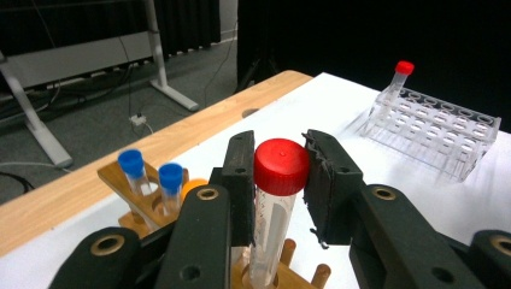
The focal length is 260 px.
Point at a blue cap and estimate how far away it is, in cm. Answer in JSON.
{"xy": [171, 170], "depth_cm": 18.1}
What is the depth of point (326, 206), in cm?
7.7
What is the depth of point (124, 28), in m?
1.856
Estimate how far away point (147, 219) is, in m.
0.197
